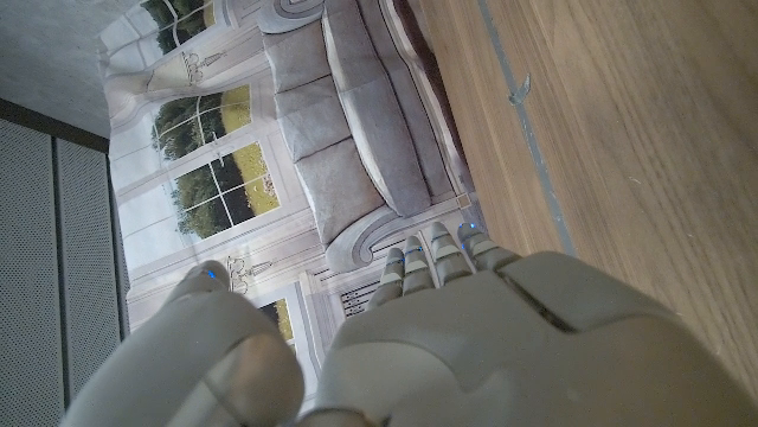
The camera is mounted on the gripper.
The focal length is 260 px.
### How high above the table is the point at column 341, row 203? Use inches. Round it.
11

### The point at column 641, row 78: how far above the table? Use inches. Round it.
0

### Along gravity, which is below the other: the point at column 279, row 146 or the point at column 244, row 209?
point at column 279, row 146

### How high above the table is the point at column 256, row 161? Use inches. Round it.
18

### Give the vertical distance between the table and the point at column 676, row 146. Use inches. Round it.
0

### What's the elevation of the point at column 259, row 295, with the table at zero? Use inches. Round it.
20

